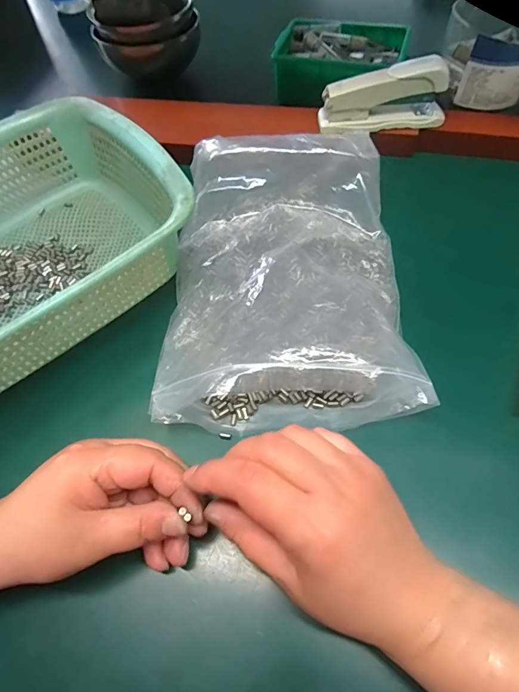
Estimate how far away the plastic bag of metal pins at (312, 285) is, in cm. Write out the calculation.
Edge pixels: (297, 134), (297, 424)
Real size ~ 22.6 cm
Size in the image = 424 - 134 = 290 px
Focal length ~ 410 px
Depth = focal length * real size / size in the image = 410 * 22.6 / 290 = 32.0 cm
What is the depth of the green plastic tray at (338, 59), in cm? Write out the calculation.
Edge pixels: (272, 51), (403, 59)
Real size ~ 15.5 cm
Size in the image = sqrt((403 - 272)**2 + (59 - 51)**2) = 131 px
Depth = focal length * real size / size in the image = 410 * 15.5 / 131 = 48.5 cm
